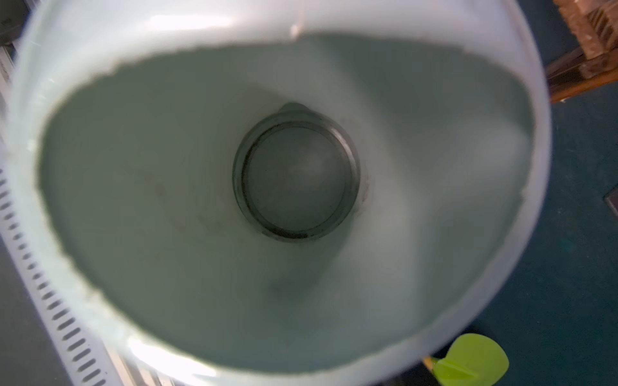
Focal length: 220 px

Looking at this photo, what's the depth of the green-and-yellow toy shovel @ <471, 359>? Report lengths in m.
~0.237 metres

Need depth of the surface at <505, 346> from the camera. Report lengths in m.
~0.251 metres

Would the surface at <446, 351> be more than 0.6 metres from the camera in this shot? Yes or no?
no

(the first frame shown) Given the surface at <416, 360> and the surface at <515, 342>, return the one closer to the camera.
the surface at <416, 360>

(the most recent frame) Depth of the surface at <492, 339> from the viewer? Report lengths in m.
~0.251 metres

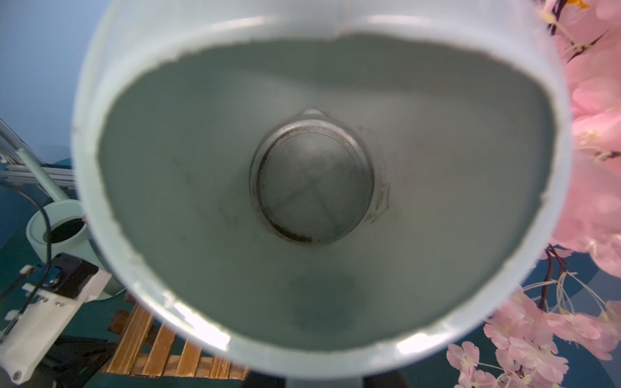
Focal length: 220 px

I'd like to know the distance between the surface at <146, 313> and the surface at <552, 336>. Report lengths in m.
~0.476 metres

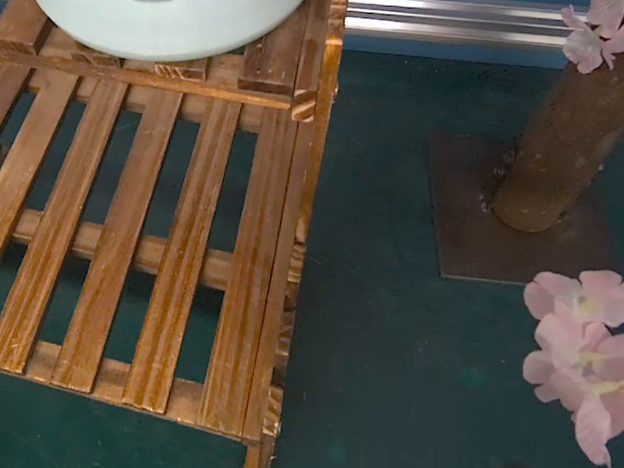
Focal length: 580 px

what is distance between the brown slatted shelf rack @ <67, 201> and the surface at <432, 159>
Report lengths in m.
~0.351 metres

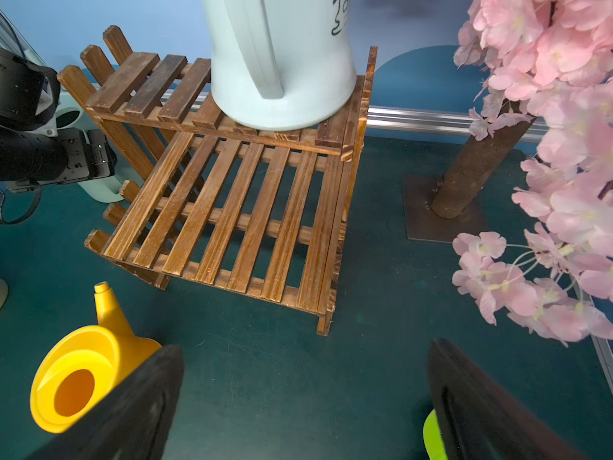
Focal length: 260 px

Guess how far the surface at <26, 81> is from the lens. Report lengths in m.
~0.238 metres

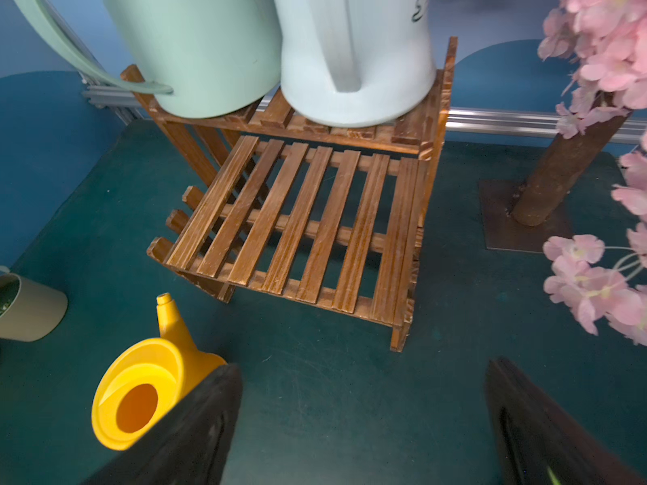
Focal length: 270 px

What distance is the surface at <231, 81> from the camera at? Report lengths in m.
~0.239 metres

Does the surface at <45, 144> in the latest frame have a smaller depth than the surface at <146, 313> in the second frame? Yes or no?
no

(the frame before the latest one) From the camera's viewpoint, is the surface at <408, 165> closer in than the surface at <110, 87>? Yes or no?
no

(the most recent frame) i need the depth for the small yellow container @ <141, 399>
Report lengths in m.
~0.329 metres

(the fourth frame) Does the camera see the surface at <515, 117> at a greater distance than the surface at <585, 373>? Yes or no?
no

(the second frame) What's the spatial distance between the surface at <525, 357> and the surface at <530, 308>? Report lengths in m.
~0.054 metres

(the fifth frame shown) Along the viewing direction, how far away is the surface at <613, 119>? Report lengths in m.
~0.261 metres

